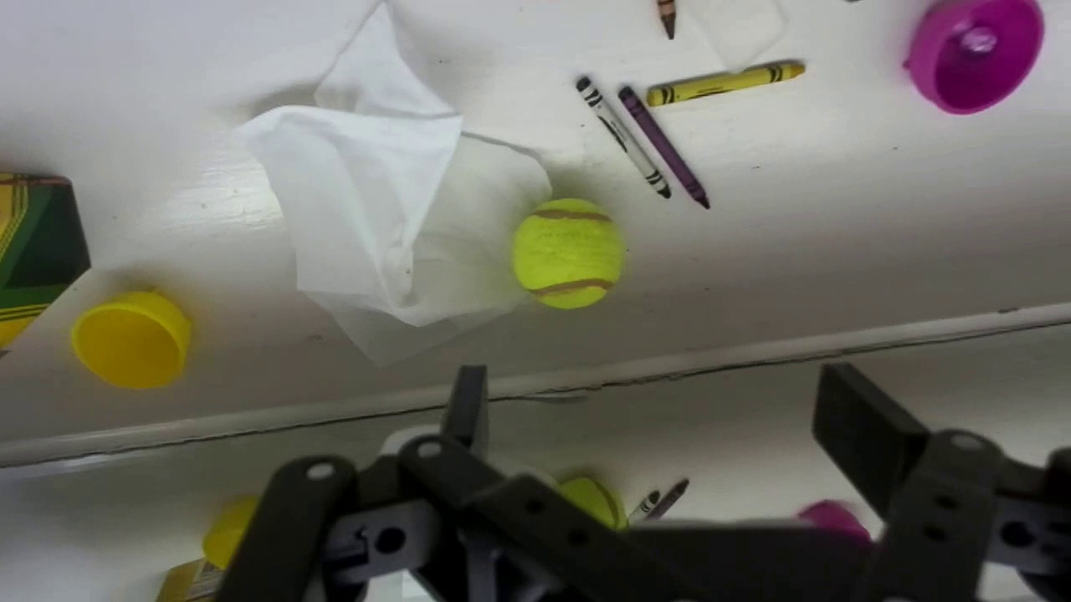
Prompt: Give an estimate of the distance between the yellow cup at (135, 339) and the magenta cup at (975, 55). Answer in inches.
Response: 19.9 in

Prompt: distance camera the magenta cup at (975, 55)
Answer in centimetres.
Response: 32.2 cm

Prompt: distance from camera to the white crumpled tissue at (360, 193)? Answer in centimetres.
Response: 35.9 cm

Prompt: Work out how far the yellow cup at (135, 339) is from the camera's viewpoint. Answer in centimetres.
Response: 37.9 cm

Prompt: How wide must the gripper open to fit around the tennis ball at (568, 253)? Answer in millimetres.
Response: 61 mm

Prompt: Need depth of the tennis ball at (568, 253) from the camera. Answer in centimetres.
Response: 32.8 cm

